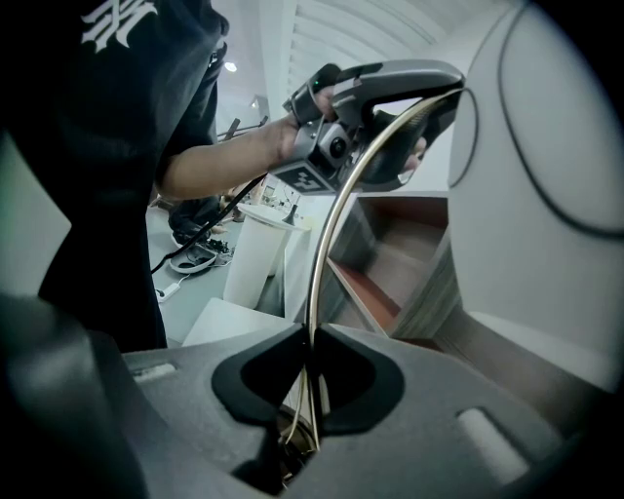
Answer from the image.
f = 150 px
Input: how much deeper in the frame is pixel (x=355, y=231) than pixel (x=429, y=333)
a: 25.9 centimetres
b: 40.9 centimetres
Output: a
Input: Assess if pixel (x=392, y=266) is at a larger distance from the camera than pixel (x=251, y=128).
a: Yes
b: No
Output: b
Input: For the log: distance between pixel (x=392, y=266) and pixel (x=429, y=333)?
a: 12.0 centimetres
b: 20.6 centimetres
Output: b
Input: Tell which is farther away: pixel (x=302, y=115) or pixel (x=348, y=240).
a: pixel (x=302, y=115)
b: pixel (x=348, y=240)
Output: b
Input: Camera-to-pixel (x=388, y=150) range?
a: 10.7 centimetres
b: 5.6 centimetres
Output: a
